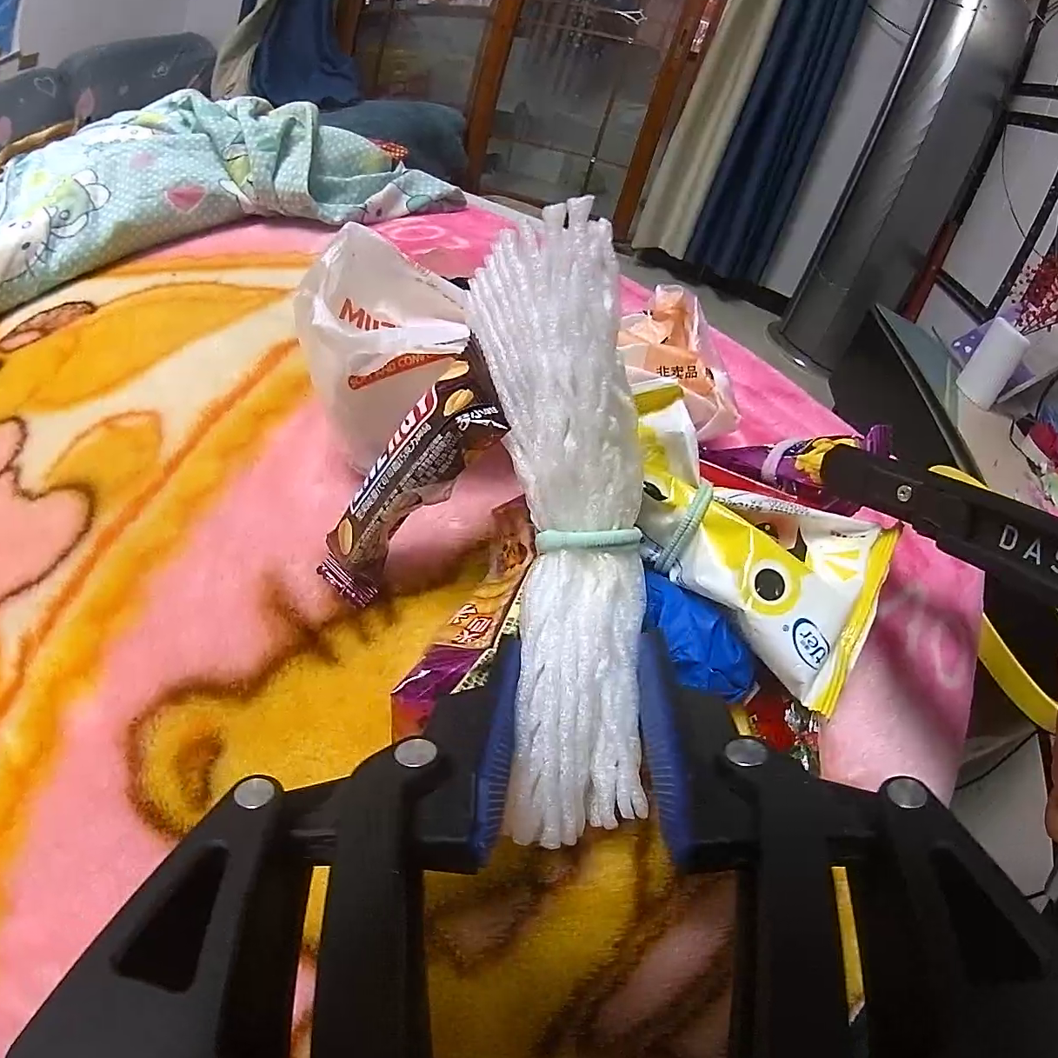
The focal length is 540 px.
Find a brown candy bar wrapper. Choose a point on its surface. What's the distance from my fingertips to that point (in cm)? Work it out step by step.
Where the fingertips would meet: at (573, 666), depth ≈ 13.1 cm
Brown candy bar wrapper: at (455, 418), depth ≈ 12.6 cm
Ahead = object depth - fingertip depth = 12.6 - 13.1 = -0.5 cm
Right of the fingertips ≈ -2.8 cm
Down from the fingertips ≈ -6.1 cm
Distance = √(ahead² + right² + down²) = √((-0.5)² + (-2.8)² + (-6.1)²) = 6.7 cm
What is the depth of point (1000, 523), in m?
0.099
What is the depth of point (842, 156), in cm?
151.0
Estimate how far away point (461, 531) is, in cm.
17.3
